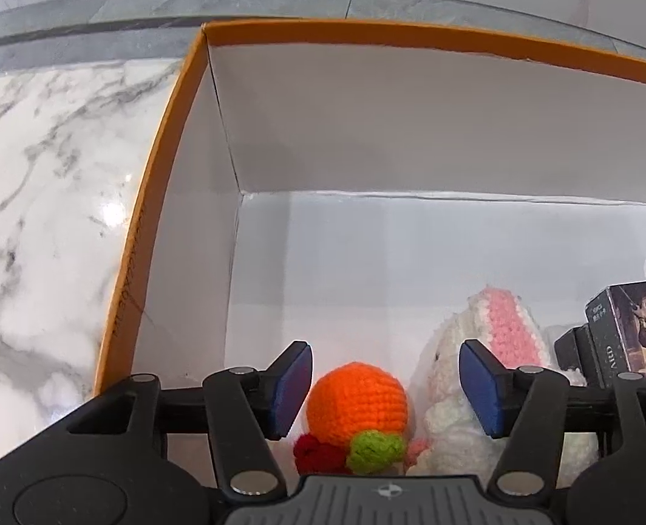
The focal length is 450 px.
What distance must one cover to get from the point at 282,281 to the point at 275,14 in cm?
104.4

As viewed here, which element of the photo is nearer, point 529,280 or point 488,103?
point 488,103

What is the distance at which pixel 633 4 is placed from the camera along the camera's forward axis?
0.92m

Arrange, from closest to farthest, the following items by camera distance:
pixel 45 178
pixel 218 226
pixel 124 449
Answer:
pixel 124 449 → pixel 218 226 → pixel 45 178

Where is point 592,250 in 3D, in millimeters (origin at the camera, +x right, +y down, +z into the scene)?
(162, -6, 240)

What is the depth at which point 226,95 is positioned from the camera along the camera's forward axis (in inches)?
7.86

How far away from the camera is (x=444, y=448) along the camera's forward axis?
127mm

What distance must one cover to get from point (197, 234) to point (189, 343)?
4.3cm

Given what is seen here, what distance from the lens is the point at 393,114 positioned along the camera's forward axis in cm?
21.1

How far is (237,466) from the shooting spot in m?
0.07

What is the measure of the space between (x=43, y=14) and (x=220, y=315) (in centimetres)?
157.8

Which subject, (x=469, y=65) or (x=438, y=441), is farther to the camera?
(x=469, y=65)

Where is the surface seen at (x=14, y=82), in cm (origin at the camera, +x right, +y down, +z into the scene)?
(-30.8, -16.5, 34.0)

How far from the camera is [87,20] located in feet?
3.60

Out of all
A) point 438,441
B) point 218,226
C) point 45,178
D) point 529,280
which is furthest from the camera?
point 45,178

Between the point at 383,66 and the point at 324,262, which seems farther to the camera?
the point at 324,262

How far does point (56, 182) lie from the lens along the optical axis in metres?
0.28

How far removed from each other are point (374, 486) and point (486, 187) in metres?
0.23

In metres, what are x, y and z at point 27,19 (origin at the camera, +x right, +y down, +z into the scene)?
(-1.075, -0.813, 1.167)

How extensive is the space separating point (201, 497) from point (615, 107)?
0.23 metres

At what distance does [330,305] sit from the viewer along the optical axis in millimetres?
229

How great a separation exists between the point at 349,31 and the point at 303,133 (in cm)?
6.5

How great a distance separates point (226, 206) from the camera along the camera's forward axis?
0.741 feet
